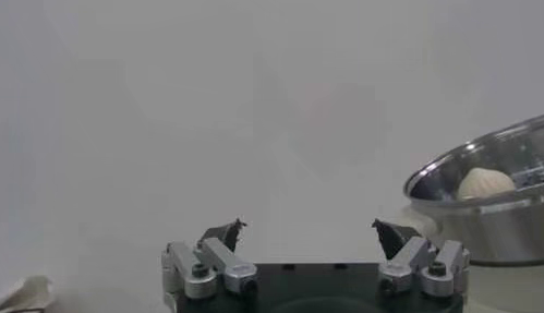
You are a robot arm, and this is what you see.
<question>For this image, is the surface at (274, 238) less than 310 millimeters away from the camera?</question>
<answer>No.</answer>
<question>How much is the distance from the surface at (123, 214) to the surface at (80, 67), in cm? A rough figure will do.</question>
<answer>29 centimeters.</answer>
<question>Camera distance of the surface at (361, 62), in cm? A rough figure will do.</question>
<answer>71 centimeters.</answer>
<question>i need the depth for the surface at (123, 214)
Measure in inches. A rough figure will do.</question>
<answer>28 inches.</answer>
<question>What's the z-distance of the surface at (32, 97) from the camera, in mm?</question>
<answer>681 millimeters.</answer>
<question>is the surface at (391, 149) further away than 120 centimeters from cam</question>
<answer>No.</answer>
